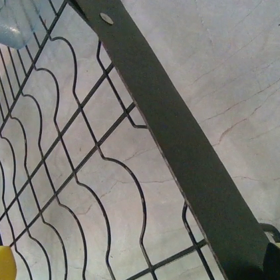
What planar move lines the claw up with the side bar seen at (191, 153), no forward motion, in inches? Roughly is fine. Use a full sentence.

To point right at the side bar seen at (191, 153), I need to shift 1 inch right and 1 inch up.

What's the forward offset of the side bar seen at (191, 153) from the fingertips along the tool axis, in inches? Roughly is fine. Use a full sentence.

Along the gripper's pointing direction, the side bar seen at (191, 153) lies ahead of the fingertips by 1 inch.

